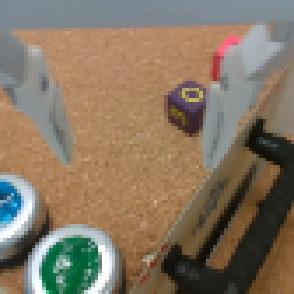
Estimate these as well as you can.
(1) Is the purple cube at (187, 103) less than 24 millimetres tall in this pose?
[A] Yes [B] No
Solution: [B] No
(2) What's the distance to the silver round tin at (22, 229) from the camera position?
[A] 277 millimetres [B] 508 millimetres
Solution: [A] 277 millimetres
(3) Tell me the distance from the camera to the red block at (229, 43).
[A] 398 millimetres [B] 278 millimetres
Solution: [A] 398 millimetres
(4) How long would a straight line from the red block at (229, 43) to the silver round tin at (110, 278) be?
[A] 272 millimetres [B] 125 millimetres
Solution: [A] 272 millimetres
